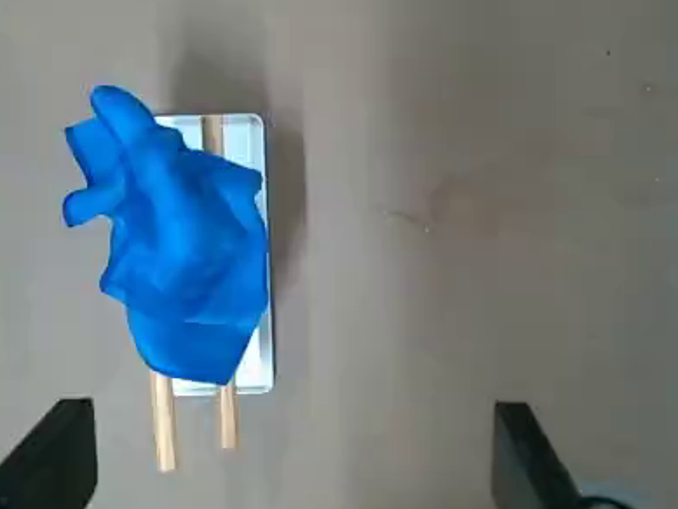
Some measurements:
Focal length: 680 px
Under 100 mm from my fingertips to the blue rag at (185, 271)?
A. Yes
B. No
B
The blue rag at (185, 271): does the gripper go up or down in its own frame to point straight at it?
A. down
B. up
A
